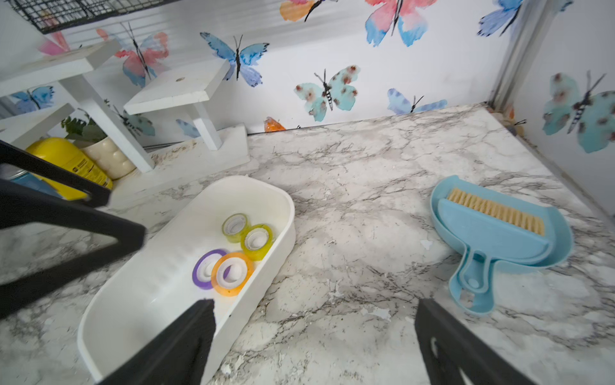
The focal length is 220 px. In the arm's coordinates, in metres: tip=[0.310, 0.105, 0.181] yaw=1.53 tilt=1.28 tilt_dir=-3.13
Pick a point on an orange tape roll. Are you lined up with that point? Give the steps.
Orange tape roll: at (227, 285)
Where the gripper would land if it went straight down: (338, 380)
Gap right in the image ≈ -0.135 m
Gap up in the image ≈ 0.089 m
Image right, in the arm's axes = (cos(yaw), sin(yaw)) = (cos(1.53), sin(1.53)) = (0.041, 0.999)
Image up, in the arm's axes = (-sin(yaw), cos(yaw)) = (-0.999, 0.041)
Move = gap right · image right + gap up · image up = -0.135 · (0.041, 0.999) + 0.089 · (-0.999, 0.041) = (-0.094, -0.131) m
Goal = tip + move = (0.310, 0.105) + (-0.094, -0.131) = (0.216, -0.026) m
Distance to move = √((-0.094)² + (-0.131)²) = 0.161 m
Lined up (within 0.02 m)? 0.161 ≥ 0.02, so no
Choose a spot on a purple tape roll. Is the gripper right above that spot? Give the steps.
Purple tape roll: at (201, 279)
Where the gripper would land if it went straight down: (338, 380)
Gap right in the image ≈ -0.177 m
Gap up in the image ≈ 0.100 m
Image right, in the arm's axes = (cos(yaw), sin(yaw)) = (cos(1.53), sin(1.53)) = (0.041, 0.999)
Image up, in the arm's axes = (-sin(yaw), cos(yaw)) = (-0.999, 0.041)
Move = gap right · image right + gap up · image up = -0.177 · (0.041, 0.999) + 0.100 · (-0.999, 0.041) = (-0.107, -0.173) m
Goal = tip + move = (0.310, 0.105) + (-0.107, -0.173) = (0.203, -0.068) m
Distance to move = √((-0.107)² + (-0.173)²) = 0.203 m
Lined up (within 0.02 m)? 0.203 ≥ 0.02, so no
